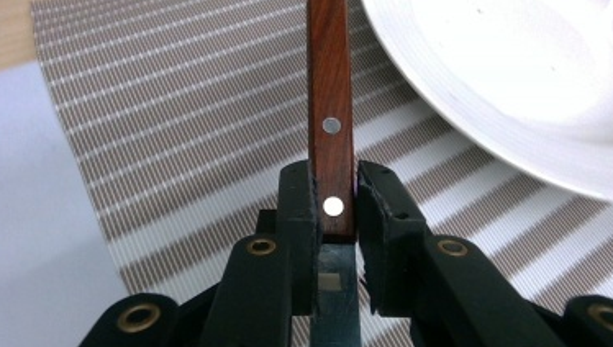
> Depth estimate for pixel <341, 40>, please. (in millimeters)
104 mm
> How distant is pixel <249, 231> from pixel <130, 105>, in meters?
0.077 m
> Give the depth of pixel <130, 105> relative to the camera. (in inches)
6.1 in
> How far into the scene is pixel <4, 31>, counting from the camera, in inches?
7.1 in
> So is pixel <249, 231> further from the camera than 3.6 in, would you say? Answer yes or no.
yes
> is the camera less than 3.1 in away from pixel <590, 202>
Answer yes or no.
no
